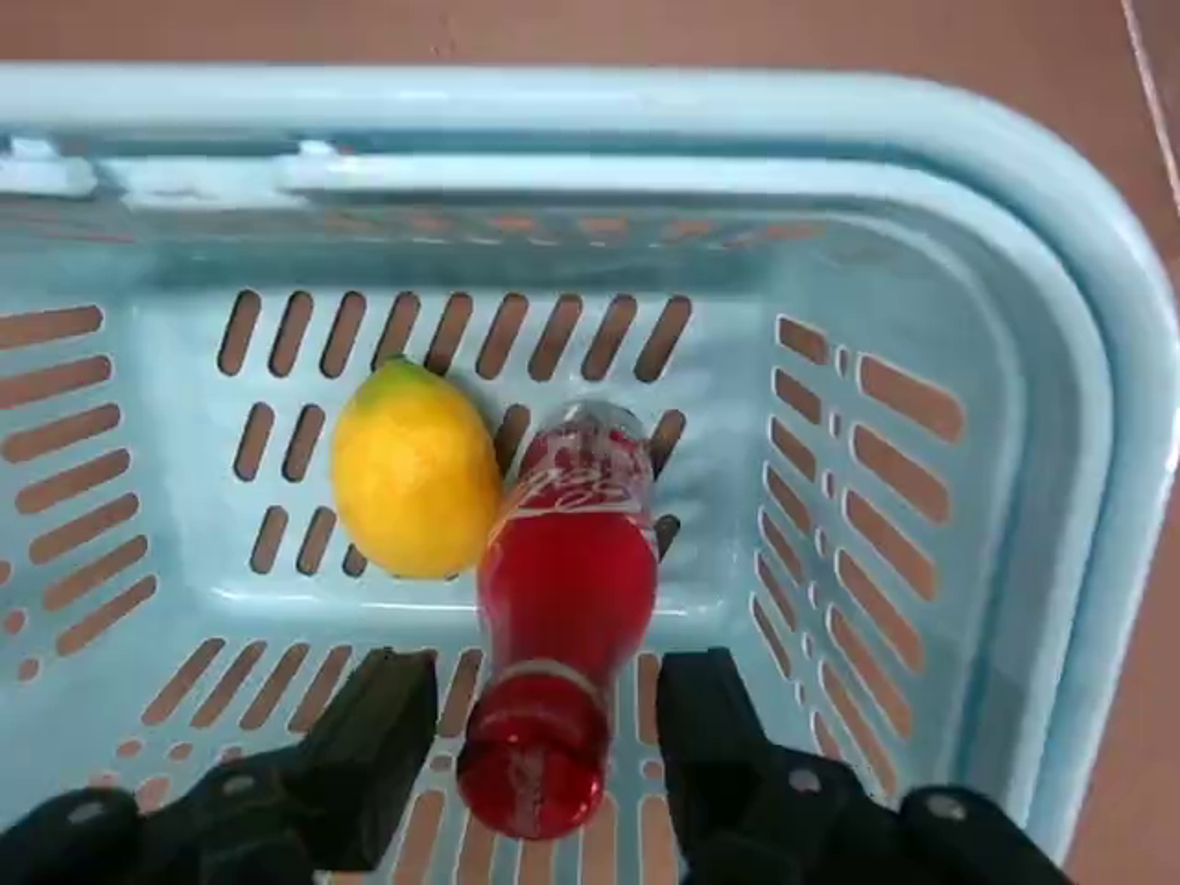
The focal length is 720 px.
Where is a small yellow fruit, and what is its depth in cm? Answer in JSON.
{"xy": [415, 471], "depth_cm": 25.2}
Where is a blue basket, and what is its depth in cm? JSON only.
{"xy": [552, 102], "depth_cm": 10.1}
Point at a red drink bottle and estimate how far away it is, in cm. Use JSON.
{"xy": [559, 607], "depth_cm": 16.8}
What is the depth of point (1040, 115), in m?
0.259
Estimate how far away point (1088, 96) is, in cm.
25.7
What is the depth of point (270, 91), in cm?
10.3
